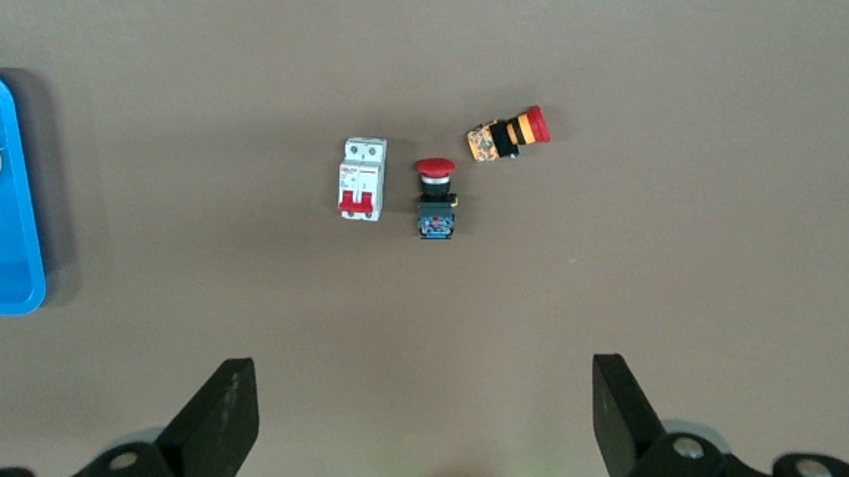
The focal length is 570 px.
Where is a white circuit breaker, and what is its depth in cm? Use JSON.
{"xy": [365, 154], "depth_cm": 54.4}
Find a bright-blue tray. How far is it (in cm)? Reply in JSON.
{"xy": [14, 262], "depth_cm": 62.2}
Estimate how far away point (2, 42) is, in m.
0.572
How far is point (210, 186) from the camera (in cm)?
60.1
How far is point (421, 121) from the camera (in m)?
0.580
